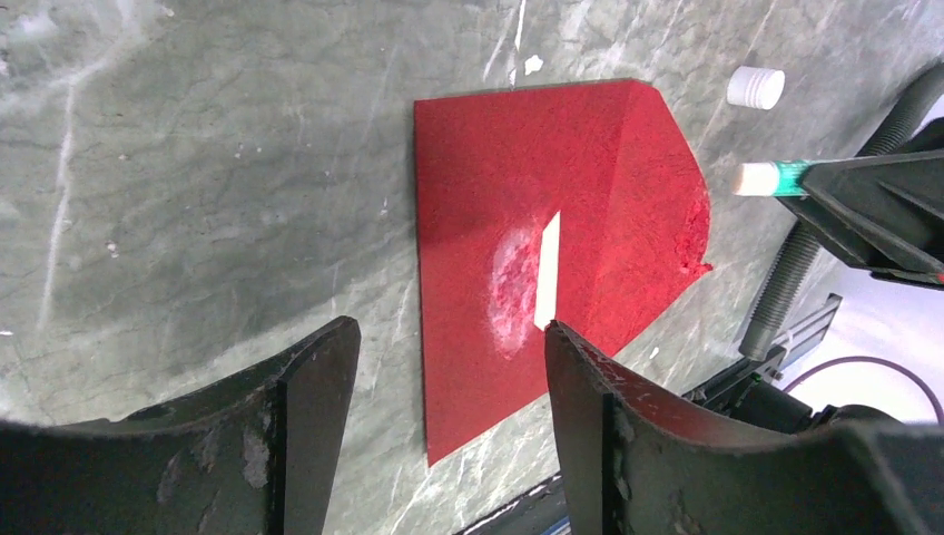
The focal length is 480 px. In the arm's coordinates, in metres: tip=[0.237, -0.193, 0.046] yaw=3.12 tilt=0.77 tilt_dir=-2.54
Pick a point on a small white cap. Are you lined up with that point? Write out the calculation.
Small white cap: at (755, 86)
Going straight down, the gripper lands at: (390, 281)
Gap right in the picture ~ 0.208 m
Gap up in the picture ~ 0.058 m
Picture right, in the arm's axes = (cos(yaw), sin(yaw)) = (cos(3.12), sin(3.12)) = (-1.000, 0.022)
Picture up, in the arm's axes = (-sin(yaw), cos(yaw)) = (-0.022, -1.000)
Move = gap right * picture right + gap up * picture up = 0.208 * (-1.000, 0.022) + 0.058 * (-0.022, -1.000) = (-0.209, -0.053) m
Goal = tip + move = (0.237, -0.193) + (-0.209, -0.053) = (0.028, -0.246) m
Length of the move = sqrt((-0.209)**2 + (-0.053)**2) = 0.216 m
Lined up (within 0.02 m)? 0.216 >= 0.02, so no
